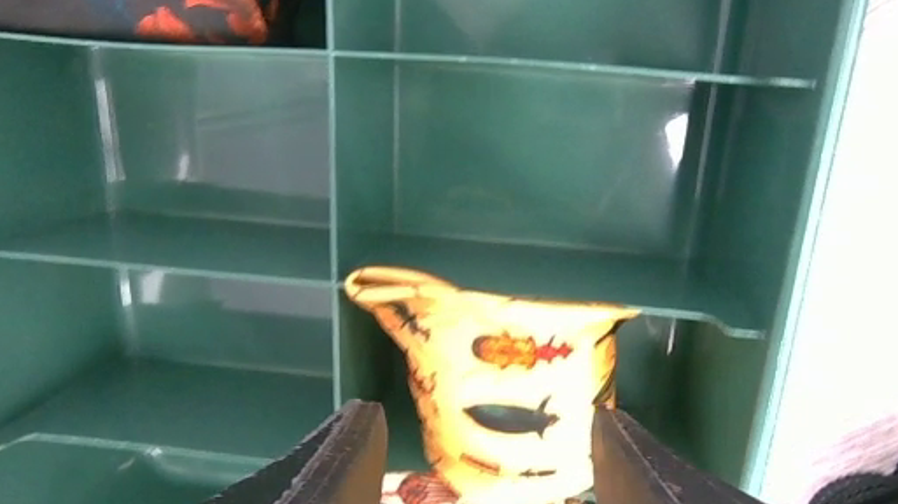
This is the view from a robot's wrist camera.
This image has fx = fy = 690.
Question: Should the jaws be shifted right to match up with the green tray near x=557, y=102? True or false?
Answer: True.

